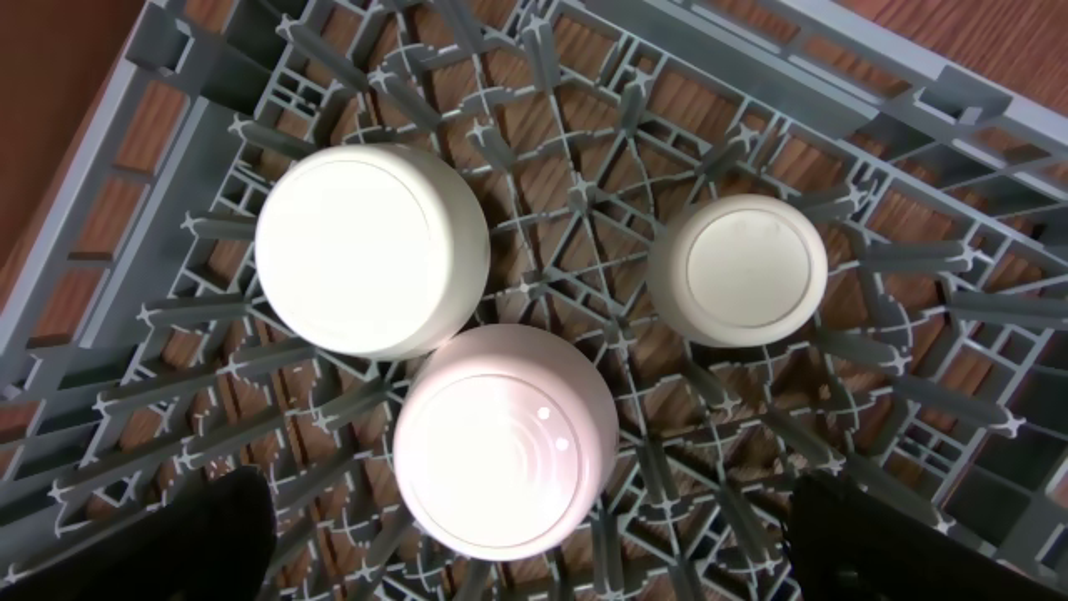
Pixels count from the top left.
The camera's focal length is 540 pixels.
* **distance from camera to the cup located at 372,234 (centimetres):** 25.0
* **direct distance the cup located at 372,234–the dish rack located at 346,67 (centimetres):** 12.3
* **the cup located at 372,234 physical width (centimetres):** 11.2
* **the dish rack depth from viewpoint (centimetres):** 30.9
